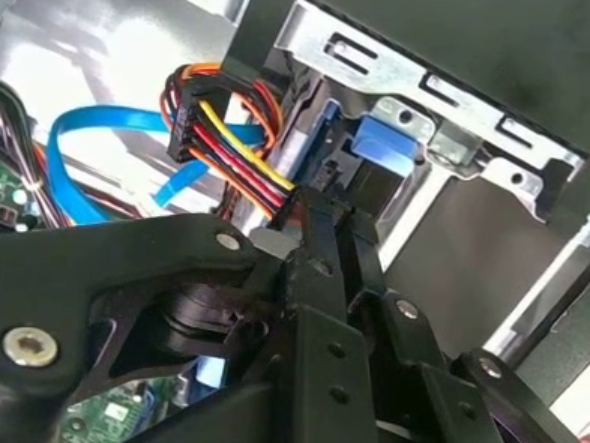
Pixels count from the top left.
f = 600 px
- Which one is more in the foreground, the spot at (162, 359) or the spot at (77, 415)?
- The spot at (162, 359).
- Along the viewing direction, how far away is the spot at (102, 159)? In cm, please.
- 32.7 centimetres.
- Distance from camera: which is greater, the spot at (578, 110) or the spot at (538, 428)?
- The spot at (578, 110).
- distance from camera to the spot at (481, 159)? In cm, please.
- 16.3 centimetres.
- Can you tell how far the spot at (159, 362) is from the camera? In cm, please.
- 10.8 centimetres.
